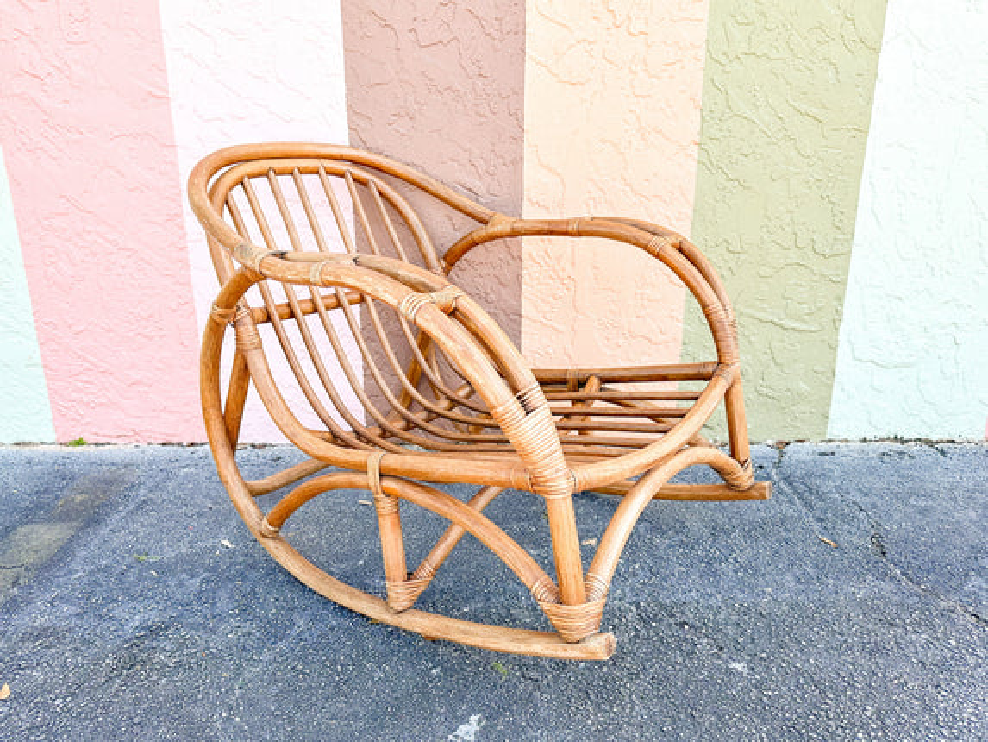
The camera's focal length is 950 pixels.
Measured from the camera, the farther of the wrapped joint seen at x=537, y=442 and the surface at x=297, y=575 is the surface at x=297, y=575.
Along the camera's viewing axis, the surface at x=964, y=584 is 1.46 m out.
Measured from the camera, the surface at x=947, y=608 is 1.40 m away.
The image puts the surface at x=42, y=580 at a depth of 1.49 m.
